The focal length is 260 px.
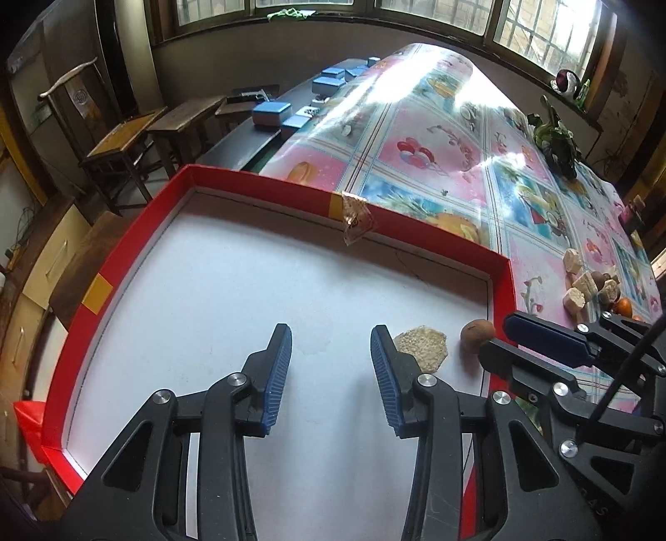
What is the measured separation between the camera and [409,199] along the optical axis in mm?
219

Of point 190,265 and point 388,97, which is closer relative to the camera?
point 190,265

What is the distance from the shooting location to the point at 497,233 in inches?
8.19

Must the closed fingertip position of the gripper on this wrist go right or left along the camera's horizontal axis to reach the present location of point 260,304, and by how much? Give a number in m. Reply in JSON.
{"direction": "left", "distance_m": 0.041}

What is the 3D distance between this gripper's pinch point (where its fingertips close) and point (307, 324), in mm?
20

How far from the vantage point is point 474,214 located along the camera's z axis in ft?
0.714

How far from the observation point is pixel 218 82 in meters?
1.121

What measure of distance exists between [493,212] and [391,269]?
150mm

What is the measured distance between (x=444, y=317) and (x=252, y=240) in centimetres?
14.1

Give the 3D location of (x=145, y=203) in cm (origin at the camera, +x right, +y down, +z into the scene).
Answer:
(-105.1, -38.7, 114.3)

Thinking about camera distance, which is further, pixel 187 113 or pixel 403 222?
pixel 187 113

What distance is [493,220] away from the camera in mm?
216

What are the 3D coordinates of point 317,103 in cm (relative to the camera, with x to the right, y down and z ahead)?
(-1.6, -21.9, 28.3)

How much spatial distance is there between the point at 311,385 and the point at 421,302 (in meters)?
0.087

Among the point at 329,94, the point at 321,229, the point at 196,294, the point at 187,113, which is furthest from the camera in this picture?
the point at 187,113

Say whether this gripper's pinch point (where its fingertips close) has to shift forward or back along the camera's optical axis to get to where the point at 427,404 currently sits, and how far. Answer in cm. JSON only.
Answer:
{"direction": "back", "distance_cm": 6.1}

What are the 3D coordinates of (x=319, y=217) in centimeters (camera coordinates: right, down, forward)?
(-0.7, -3.8, 18.0)

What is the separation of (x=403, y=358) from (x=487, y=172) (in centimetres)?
28.6

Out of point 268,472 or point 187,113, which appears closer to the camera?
point 268,472

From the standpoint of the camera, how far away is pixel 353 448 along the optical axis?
11.0 cm

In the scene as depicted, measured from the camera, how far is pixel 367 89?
0.261m

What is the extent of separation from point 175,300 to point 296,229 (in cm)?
9.8

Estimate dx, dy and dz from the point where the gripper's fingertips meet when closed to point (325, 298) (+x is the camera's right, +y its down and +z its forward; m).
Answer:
(-0.002, -0.019, 0.024)

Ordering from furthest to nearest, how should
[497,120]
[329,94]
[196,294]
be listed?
[497,120] → [329,94] → [196,294]

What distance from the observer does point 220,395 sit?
69 mm

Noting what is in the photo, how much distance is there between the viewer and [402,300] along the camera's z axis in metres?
0.159

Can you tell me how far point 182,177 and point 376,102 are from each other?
22.5 centimetres
